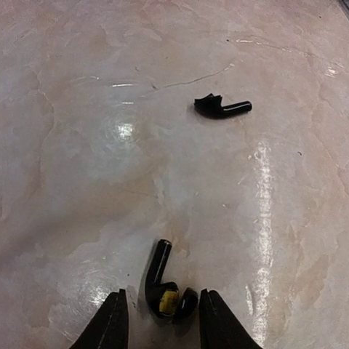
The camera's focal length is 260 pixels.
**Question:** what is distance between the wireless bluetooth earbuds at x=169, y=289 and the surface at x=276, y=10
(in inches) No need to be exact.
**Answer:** 9

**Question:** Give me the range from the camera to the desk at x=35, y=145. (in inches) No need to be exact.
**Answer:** 5

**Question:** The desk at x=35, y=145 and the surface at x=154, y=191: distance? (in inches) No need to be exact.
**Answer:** 3

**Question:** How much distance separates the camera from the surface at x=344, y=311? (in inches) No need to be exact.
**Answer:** 4

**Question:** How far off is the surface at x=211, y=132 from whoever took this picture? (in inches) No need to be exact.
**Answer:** 5

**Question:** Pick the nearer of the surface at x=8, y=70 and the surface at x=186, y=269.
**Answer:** surface at x=186, y=269

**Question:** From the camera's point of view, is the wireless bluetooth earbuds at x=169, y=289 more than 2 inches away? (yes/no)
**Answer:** yes

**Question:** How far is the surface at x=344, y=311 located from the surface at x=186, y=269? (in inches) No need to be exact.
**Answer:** 4

